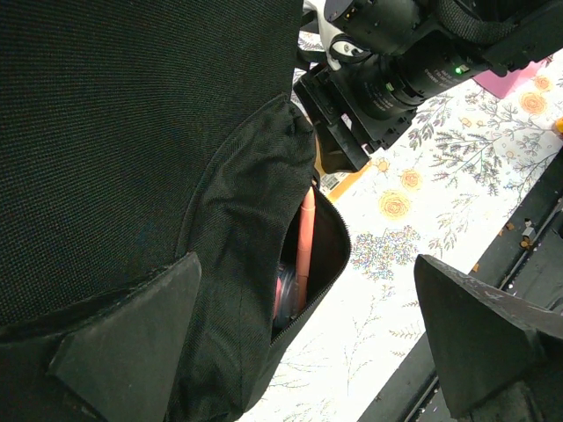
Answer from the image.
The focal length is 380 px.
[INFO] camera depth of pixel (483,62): 10 inches
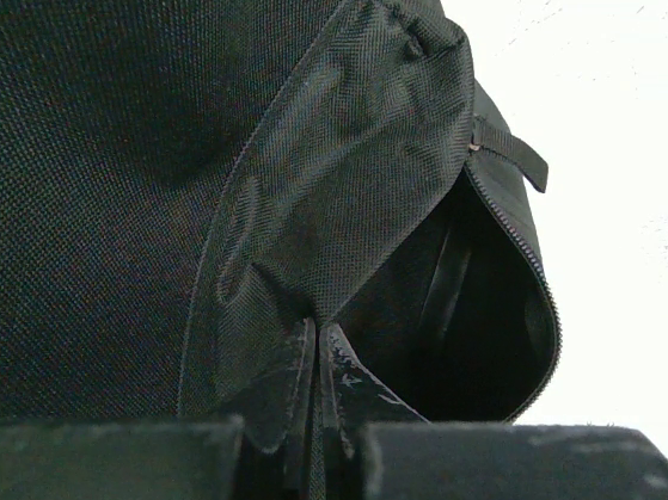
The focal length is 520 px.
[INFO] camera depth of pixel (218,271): 6 inches
